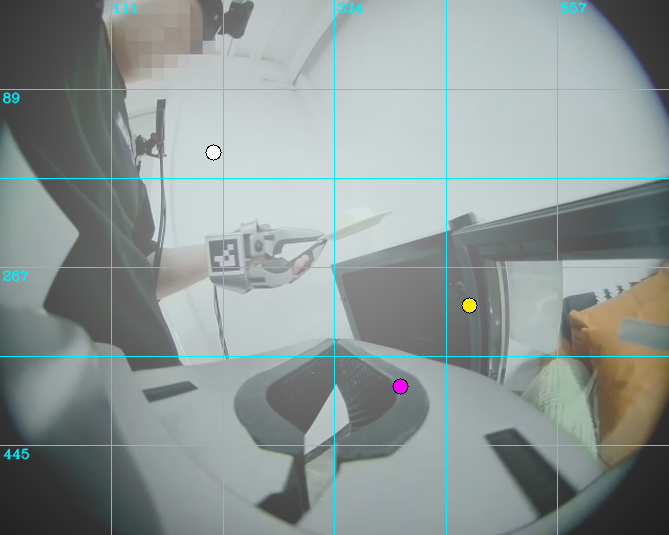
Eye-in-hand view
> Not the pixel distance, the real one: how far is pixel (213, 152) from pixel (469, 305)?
110.0 cm
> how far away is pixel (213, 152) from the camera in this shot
58.7 cm
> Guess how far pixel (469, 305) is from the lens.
15.3 cm
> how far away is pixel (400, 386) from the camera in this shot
5.4 cm
